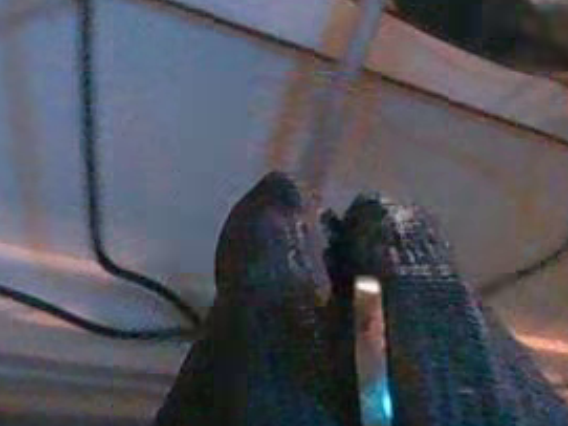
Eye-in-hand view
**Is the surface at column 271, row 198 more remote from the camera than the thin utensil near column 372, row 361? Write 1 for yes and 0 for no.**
1

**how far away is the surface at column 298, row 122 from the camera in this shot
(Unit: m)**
0.540 metres

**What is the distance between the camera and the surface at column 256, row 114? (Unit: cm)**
52.9 centimetres

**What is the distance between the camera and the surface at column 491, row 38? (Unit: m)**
0.581 metres

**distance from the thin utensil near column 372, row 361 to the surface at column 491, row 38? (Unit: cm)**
54.6 centimetres

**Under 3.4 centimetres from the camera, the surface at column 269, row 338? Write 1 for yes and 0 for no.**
0

